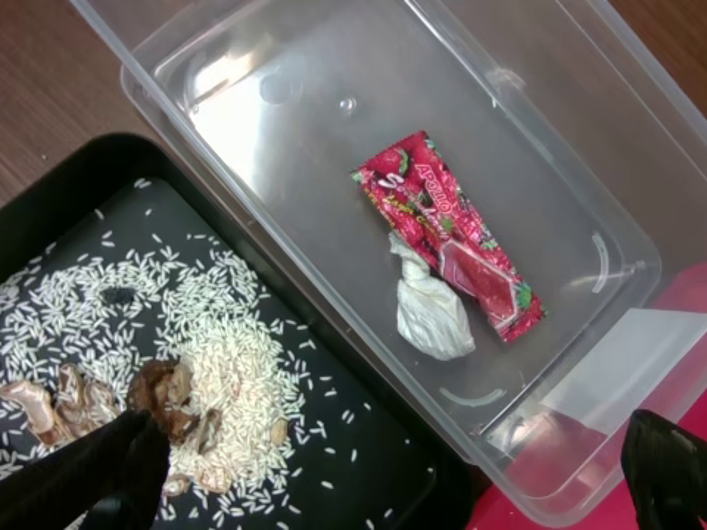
claw alignment to the black tray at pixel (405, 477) = Right 6 mm, down 160 mm.
fingertip-to-red snack wrapper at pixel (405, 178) distance = 204 mm.
